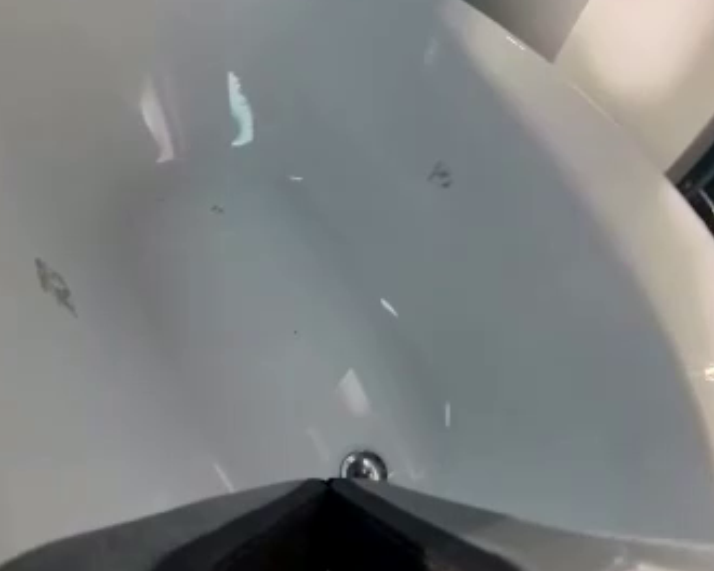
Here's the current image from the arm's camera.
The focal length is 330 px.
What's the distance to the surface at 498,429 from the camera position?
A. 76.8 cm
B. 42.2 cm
B
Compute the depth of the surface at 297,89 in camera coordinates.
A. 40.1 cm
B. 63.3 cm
B
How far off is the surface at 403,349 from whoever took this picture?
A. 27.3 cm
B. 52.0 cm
B
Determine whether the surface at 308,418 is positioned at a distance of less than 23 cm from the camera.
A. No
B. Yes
A
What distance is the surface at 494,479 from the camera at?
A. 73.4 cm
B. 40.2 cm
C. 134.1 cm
B
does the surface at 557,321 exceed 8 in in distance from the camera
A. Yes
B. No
A
